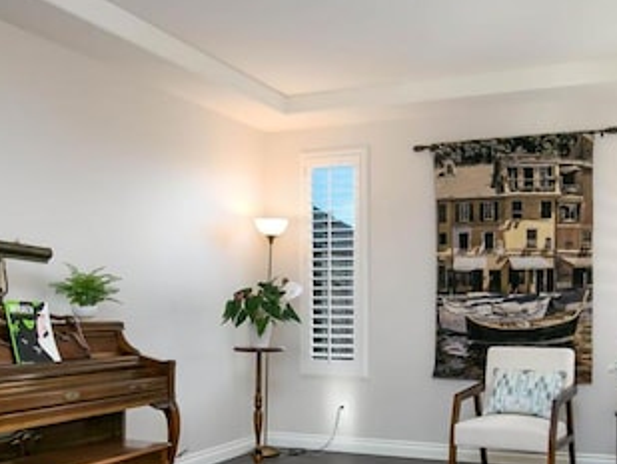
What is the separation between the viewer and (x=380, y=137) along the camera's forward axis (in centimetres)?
580

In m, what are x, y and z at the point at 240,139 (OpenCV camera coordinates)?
(-0.51, -0.72, 5.96)

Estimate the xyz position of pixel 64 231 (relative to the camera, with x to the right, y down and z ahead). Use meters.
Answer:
(-1.37, 0.01, 4.40)

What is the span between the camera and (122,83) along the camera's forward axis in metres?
4.88

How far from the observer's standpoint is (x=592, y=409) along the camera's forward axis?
479cm

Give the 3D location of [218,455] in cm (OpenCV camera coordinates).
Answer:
(-67, 168, 545)

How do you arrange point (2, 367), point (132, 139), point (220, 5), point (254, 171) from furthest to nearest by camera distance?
point (254, 171), point (132, 139), point (220, 5), point (2, 367)

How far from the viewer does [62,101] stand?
4467 millimetres

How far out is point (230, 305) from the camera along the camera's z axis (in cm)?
523

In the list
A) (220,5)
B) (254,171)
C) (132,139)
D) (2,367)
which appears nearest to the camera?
(2,367)

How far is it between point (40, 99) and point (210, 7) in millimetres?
1073

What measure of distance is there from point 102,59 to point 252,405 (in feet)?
9.26

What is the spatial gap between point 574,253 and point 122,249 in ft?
9.94

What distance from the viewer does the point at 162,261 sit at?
5.11 m

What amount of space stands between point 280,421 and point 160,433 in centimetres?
132

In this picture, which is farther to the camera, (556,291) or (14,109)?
(556,291)

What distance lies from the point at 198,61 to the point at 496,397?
2869 mm

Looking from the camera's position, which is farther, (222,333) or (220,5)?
(222,333)

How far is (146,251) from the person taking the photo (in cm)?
498

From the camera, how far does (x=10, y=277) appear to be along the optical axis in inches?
161

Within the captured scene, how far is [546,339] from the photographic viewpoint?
4.96 metres

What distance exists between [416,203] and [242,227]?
141cm

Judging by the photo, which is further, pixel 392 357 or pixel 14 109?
pixel 392 357
